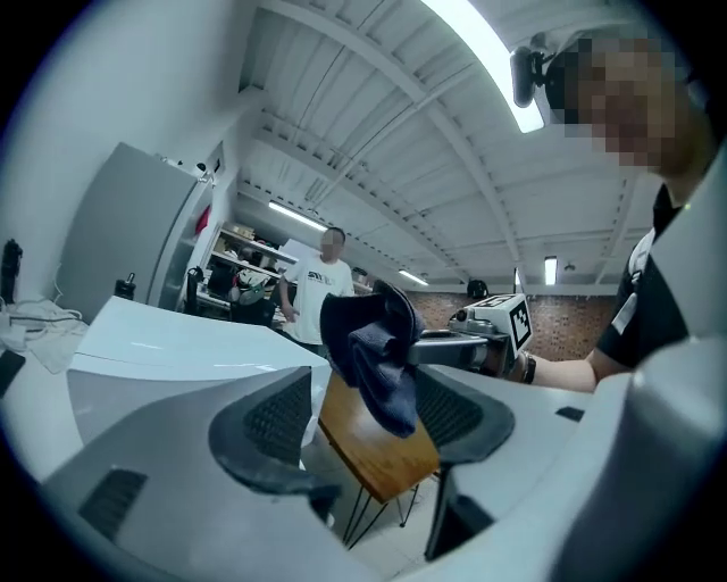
farther object (the cloth at (369, 357) | point (331, 175)): point (331, 175)
straight-line distance point (334, 142) to the cloth at (369, 357) (centimeters): 236
point (475, 192) depth value (centimeters): 180
depth order point (301, 262) vs point (511, 271) - farther: point (511, 271)
closest between point (209, 299) and point (334, 142): point (334, 142)
point (301, 262) / point (350, 138) distance (centimeters): 152
point (350, 138) z-depth (centimeters): 158
